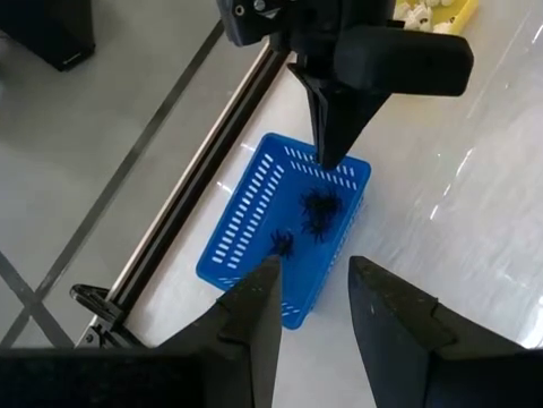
Prompt: What distance separates the blue basket at 256,215 from the camera? [inches] Digits only.
Response: 15.0

Prompt: Next: the spot at 78,313 or the spot at 275,158, which is closer to the camera?
Response: spot at 275,158

Prompt: What distance separates the spot at 129,266 from the camera? [inches] Digits only.
Response: 16.8

Prompt: distance from camera to the spot at 6,265? [inches] Digits only.
Response: 73.4

Prompt: Please tell me the depth of the spot at 497,169 as seen from the camera. [inches] Digits only.
Response: 12.7

Prompt: What depth does the camera see the spot at 444,351 at? [inches] Digits only.
Response: 2.2

Prompt: I want to know how far the spot at 144,42 is from the camera. [inches] Digits only.
Response: 79.7

